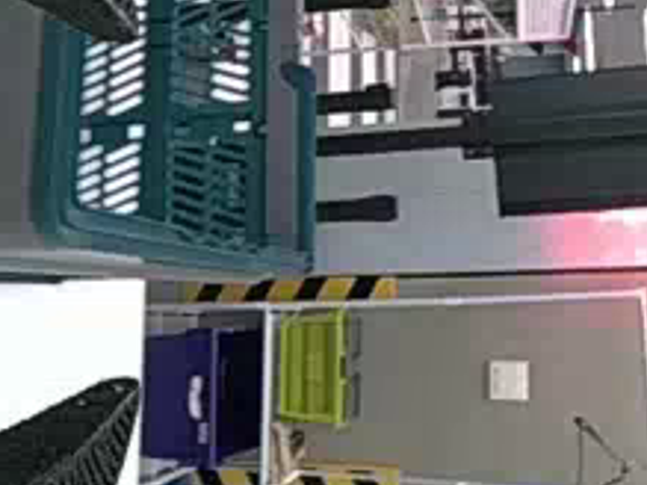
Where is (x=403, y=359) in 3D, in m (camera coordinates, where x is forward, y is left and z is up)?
(2.178, -0.276, -0.392)

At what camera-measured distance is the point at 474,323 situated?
211.7 centimetres

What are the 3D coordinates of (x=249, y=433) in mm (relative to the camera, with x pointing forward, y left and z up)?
(2069, 221, -590)

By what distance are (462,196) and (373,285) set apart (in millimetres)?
437

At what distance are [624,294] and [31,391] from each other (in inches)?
66.70

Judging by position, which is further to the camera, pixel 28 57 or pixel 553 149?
pixel 553 149

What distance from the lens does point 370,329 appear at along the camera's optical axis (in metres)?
2.227

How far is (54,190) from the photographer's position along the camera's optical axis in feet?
0.802

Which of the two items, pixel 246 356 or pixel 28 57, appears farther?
pixel 246 356

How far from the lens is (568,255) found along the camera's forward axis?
2075mm

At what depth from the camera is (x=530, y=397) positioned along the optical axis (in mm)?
2029

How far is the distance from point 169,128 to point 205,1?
118mm

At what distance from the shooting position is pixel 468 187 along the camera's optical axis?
2196 millimetres

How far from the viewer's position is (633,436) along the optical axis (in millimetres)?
1916

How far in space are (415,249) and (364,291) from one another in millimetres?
228

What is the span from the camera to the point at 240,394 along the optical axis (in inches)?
79.92

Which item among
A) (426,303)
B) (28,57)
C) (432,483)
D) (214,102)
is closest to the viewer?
(28,57)

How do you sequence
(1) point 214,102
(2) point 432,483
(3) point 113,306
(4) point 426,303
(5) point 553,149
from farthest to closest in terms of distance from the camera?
(2) point 432,483 → (4) point 426,303 → (5) point 553,149 → (3) point 113,306 → (1) point 214,102

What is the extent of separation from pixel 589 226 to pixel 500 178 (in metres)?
0.768

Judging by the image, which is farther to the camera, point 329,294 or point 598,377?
point 329,294

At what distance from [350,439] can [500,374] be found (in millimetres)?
554

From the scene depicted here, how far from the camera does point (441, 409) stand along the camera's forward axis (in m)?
2.114

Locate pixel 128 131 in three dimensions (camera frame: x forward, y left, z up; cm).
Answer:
(59.0, 17.2, 10.0)
